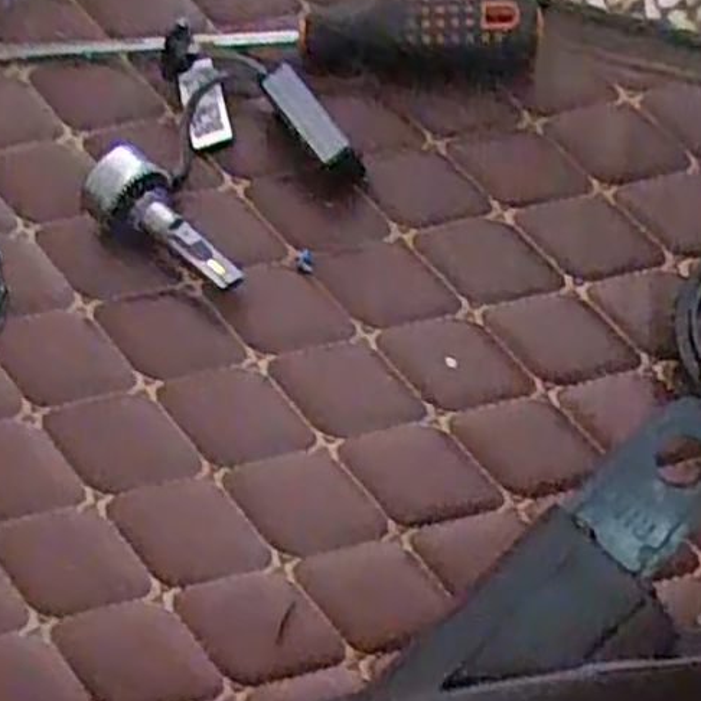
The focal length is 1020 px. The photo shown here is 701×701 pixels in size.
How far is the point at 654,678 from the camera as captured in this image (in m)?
0.26

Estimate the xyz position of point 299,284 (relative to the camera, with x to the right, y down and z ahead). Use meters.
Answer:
(-0.021, -0.027, 0.426)

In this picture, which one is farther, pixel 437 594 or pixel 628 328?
pixel 628 328

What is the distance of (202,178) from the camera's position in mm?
444

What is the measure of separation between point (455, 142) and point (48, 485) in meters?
0.22

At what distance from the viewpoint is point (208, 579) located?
382 mm

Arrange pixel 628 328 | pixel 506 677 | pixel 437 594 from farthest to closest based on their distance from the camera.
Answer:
1. pixel 628 328
2. pixel 437 594
3. pixel 506 677

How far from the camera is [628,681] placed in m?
0.27

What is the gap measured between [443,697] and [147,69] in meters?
0.31

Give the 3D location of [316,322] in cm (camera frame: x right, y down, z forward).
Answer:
(-1.4, -1.1, 41.9)

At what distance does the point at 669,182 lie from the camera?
1.452 ft

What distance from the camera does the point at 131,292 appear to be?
42.5cm

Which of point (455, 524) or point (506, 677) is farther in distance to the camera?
point (455, 524)

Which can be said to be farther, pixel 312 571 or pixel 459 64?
pixel 459 64

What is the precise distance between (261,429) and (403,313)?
0.07 metres

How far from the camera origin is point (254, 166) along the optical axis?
0.45m

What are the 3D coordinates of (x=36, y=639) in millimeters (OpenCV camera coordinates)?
(-115, 106, 374)

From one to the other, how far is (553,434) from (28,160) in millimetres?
255

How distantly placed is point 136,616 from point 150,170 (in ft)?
0.58

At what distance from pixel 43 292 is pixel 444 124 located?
18.6cm

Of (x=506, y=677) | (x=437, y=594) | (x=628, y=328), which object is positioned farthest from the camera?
(x=628, y=328)

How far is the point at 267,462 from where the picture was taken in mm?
398

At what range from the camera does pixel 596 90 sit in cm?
45.3
